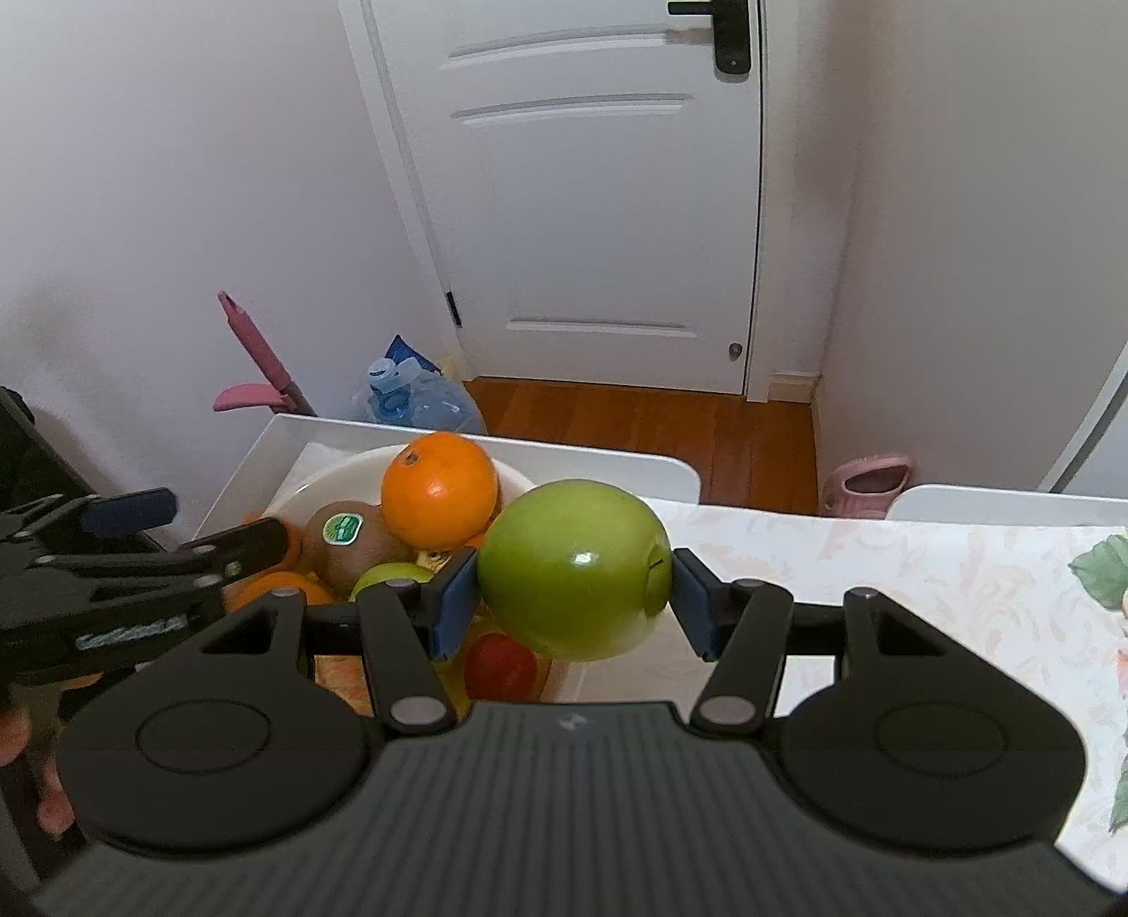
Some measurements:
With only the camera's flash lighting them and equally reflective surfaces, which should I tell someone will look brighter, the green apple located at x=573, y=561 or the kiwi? The green apple
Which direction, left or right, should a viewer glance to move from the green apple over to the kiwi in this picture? Left
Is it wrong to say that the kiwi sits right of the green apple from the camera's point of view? Yes
